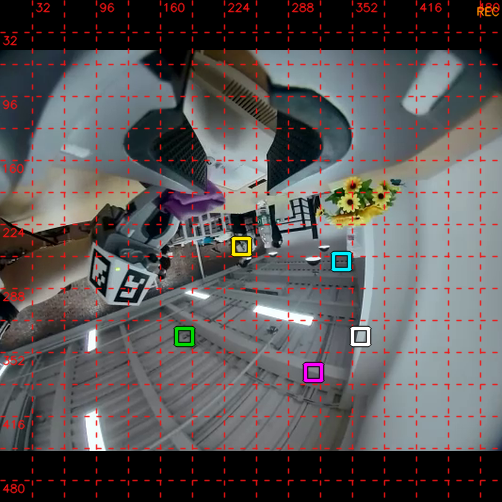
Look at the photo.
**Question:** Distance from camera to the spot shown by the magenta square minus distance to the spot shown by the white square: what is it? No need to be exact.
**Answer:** 1 foot

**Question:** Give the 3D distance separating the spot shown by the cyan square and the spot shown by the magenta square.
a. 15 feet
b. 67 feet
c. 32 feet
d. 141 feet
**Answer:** a

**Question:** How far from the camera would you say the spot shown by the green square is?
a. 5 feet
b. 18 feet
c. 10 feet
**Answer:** c

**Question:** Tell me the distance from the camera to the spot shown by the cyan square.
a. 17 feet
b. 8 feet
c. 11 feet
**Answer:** a

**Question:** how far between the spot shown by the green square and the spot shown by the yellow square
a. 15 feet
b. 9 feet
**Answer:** b

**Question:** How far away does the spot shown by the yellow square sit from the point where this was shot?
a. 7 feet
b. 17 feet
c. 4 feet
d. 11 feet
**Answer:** d

